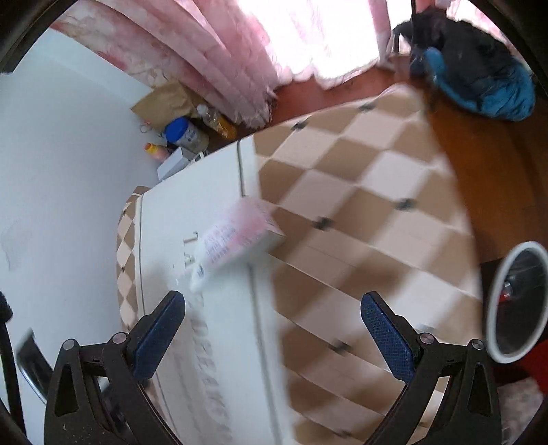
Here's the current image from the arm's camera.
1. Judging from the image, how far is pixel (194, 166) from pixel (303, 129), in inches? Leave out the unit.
6.3
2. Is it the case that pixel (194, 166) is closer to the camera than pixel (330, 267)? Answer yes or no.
no
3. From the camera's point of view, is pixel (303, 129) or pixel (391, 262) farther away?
pixel (303, 129)
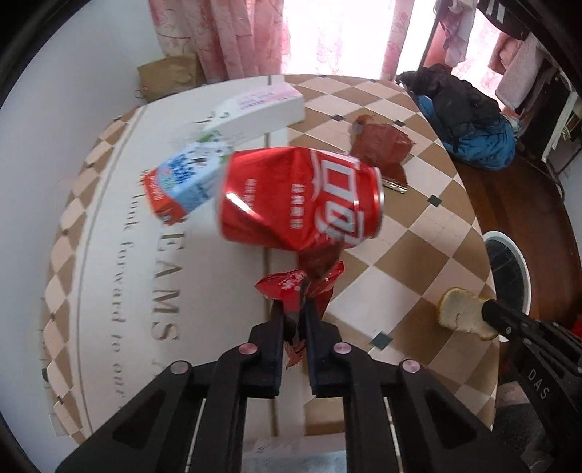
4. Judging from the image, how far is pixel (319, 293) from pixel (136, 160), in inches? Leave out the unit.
10.7
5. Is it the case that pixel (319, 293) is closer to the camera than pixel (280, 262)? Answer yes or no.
yes
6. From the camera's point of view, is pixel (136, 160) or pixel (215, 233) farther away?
pixel (136, 160)
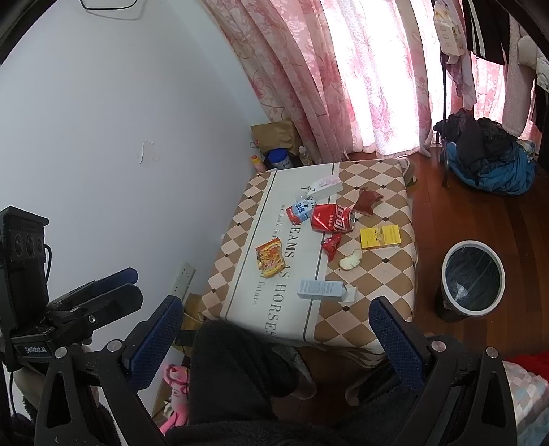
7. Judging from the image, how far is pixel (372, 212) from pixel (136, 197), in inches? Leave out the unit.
32.7
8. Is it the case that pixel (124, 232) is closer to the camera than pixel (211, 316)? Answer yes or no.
no
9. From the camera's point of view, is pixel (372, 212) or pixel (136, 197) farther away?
pixel (136, 197)
